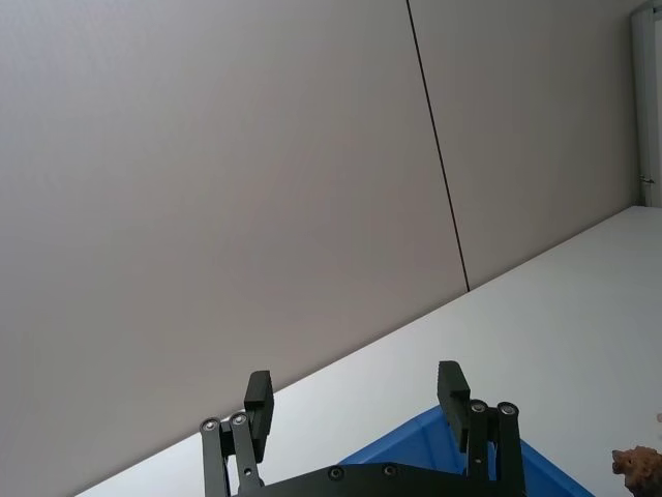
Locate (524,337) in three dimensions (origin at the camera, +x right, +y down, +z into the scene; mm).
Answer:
(253, 124, 533)

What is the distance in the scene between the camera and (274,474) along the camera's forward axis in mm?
436

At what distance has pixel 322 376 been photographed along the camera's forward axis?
1.901ft

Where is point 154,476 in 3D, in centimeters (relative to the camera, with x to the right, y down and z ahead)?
(-21.2, 27.9, 48.1)

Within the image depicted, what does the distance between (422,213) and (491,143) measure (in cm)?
16.7

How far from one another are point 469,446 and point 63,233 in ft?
1.537

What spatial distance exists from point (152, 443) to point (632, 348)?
1.956 ft

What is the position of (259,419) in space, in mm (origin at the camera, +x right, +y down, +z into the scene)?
(-29, 69, 159)

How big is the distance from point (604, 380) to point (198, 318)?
1.554ft

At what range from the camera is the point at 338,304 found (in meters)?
0.598

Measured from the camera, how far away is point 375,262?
2.002 ft

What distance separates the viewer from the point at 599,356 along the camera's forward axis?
18.25 inches

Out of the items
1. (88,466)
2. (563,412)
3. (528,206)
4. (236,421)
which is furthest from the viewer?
(528,206)

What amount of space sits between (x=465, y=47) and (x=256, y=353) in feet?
1.773

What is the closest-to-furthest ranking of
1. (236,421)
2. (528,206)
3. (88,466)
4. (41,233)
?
(236,421) < (41,233) < (88,466) < (528,206)

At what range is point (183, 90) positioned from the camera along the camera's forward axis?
1.549 ft

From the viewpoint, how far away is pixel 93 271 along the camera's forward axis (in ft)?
1.528

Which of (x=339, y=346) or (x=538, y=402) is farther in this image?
(x=339, y=346)

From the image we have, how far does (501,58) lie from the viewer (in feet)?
2.069

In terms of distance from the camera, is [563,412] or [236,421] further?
[563,412]

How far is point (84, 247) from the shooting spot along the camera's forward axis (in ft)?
1.504

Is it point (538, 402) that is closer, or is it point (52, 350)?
point (538, 402)

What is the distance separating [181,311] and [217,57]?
0.312 m
